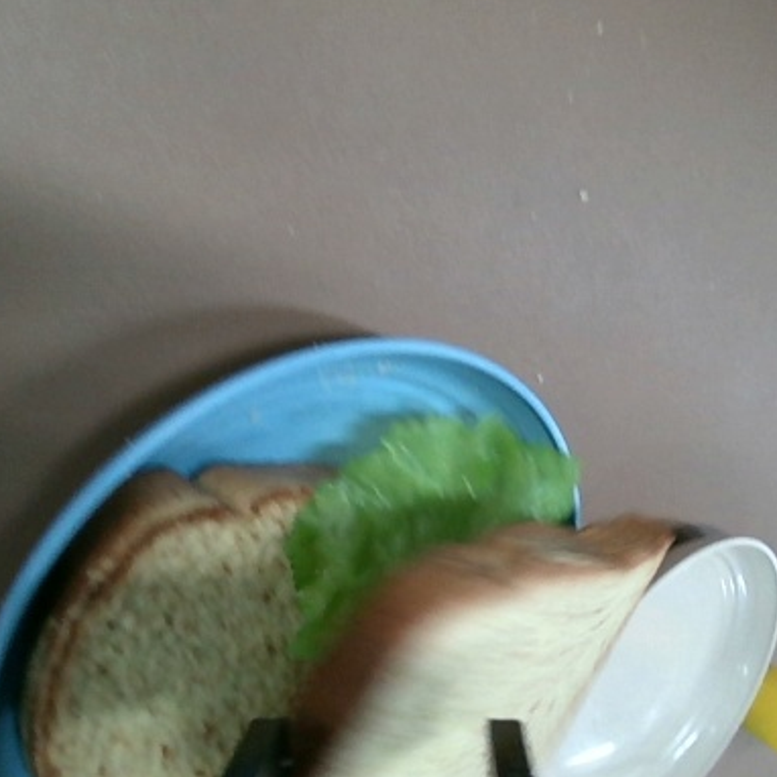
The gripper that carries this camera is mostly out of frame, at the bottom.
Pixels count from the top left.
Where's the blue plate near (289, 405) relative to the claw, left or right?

left

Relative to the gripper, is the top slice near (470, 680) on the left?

Nope

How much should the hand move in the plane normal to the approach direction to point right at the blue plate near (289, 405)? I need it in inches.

1.2 left, then 2.9 up

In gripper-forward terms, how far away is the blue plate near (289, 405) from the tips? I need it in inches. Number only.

2.3

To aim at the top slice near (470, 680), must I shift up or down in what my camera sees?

up

